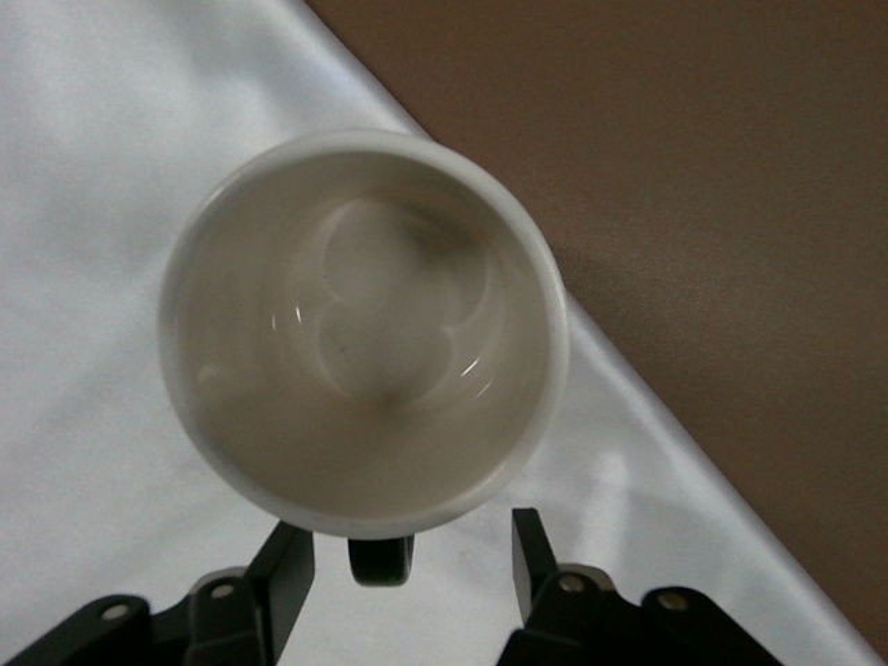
<question>Which way should you move, and how far in each direction, so you point directly at the mug @ (362,325)?
a. left: 0.020 m, up: 0.059 m b. left: 0.020 m, down: 0.059 m c. right: 0.020 m, down: 0.059 m d. right: 0.020 m, up: 0.059 m</question>
<answer>a</answer>
<question>Forward gap along the approach axis between gripper tips and the mug @ (362,325)?
a. 0.045 m b. 0.138 m c. 0.079 m d. 0.026 m</question>
<answer>a</answer>
